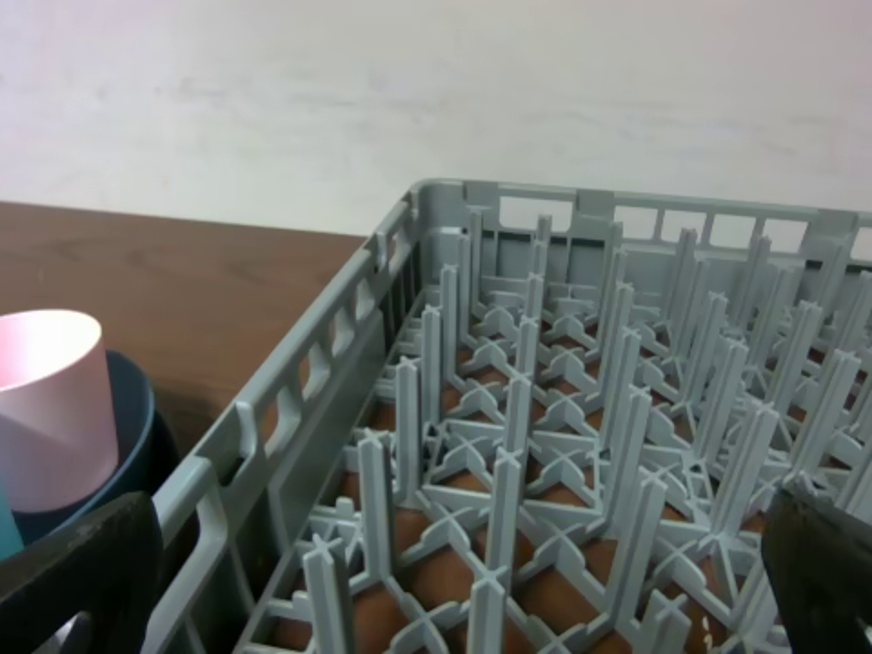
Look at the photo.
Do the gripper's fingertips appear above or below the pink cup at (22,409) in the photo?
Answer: below
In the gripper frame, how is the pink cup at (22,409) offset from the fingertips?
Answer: 19.0 cm left; 6.6 cm down; 14.0 cm forward
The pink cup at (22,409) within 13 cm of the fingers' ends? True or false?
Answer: false
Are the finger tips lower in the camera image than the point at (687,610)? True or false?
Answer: false
